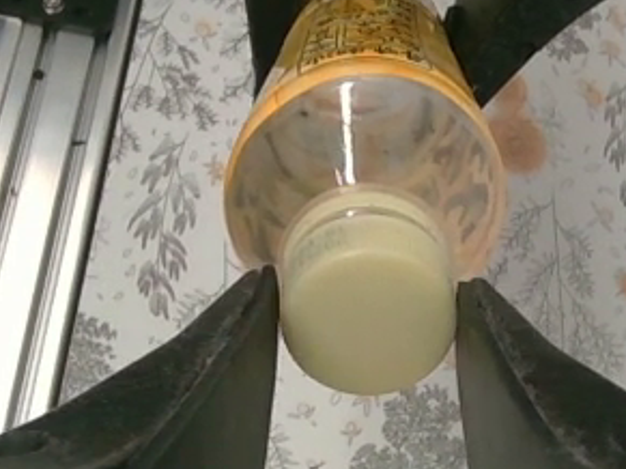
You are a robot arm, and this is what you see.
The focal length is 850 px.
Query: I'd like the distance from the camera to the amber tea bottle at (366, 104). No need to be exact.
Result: Around 17 centimetres.
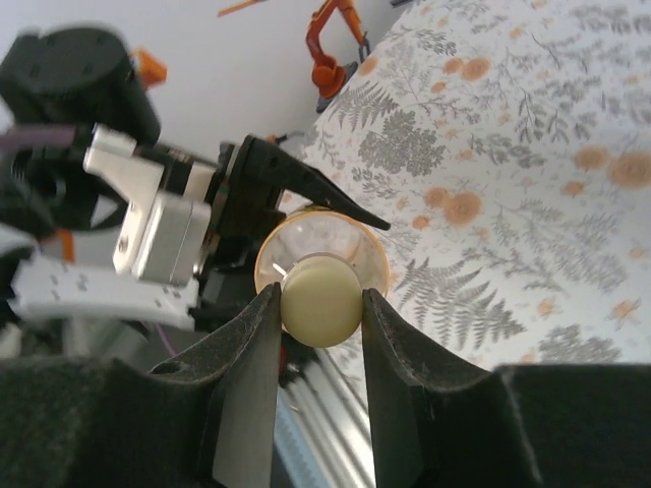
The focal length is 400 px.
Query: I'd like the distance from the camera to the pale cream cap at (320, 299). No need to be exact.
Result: Around 14 centimetres.
